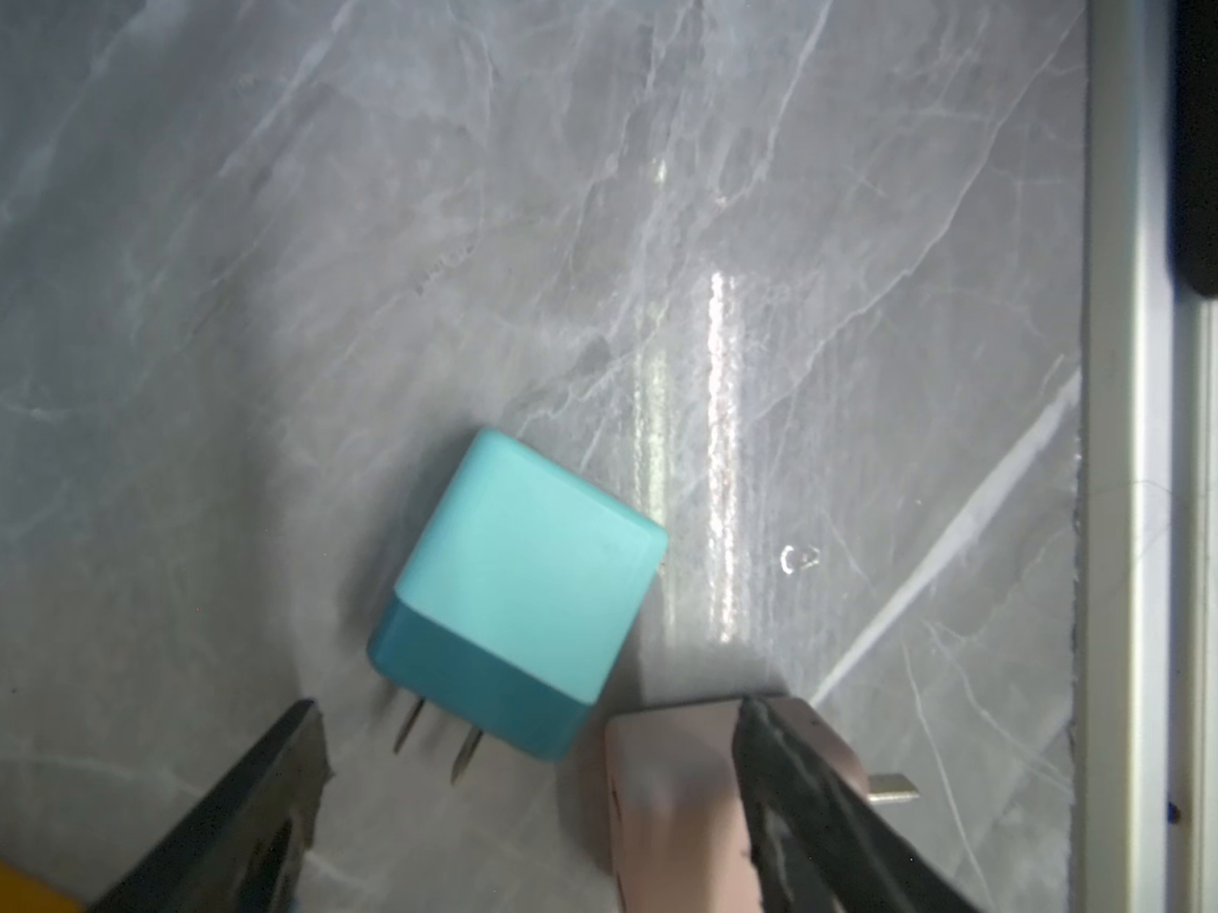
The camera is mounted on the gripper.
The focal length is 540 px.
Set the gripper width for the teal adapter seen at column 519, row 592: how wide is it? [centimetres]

4.0 centimetres

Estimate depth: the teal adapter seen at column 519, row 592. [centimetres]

9.6 centimetres

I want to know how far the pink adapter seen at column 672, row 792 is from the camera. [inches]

3.9 inches

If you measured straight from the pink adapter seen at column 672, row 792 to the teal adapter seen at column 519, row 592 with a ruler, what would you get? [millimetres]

45 millimetres

